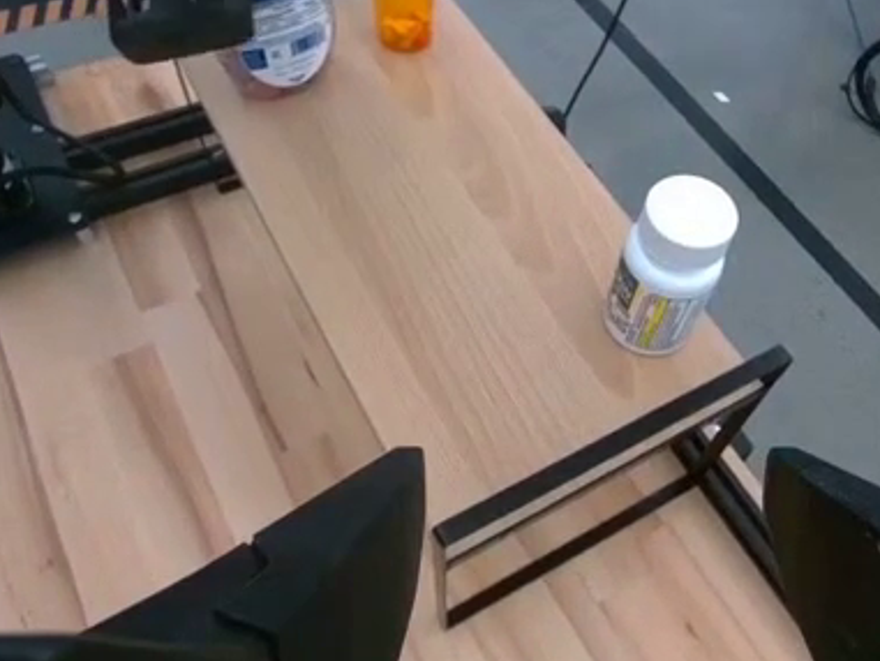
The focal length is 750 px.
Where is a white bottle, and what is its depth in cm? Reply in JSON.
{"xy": [670, 269], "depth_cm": 35.5}
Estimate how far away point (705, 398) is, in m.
0.369
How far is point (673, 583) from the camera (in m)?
0.502
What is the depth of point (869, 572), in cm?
8.0
